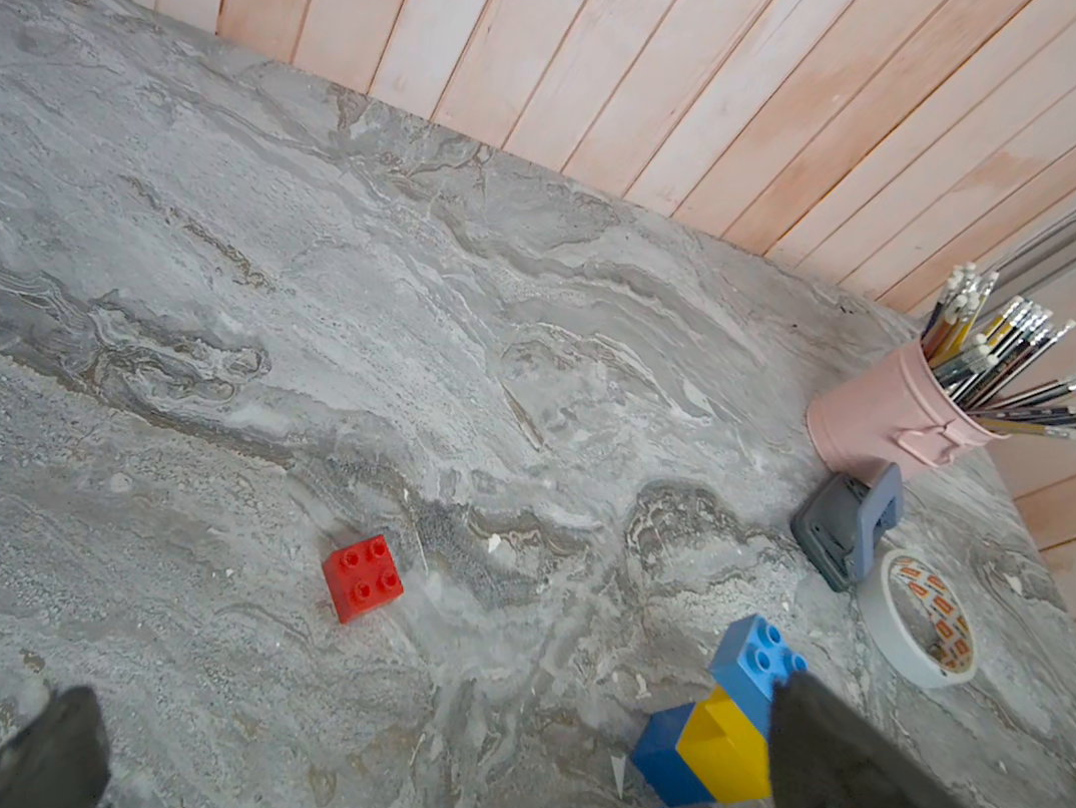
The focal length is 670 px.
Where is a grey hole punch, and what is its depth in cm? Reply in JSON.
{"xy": [840, 528], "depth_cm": 52.5}
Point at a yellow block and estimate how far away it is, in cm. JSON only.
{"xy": [726, 750], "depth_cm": 32.3}
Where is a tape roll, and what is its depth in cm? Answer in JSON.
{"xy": [927, 650], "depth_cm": 51.4}
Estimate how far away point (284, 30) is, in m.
0.566
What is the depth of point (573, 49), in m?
0.581
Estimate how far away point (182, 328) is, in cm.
40.6
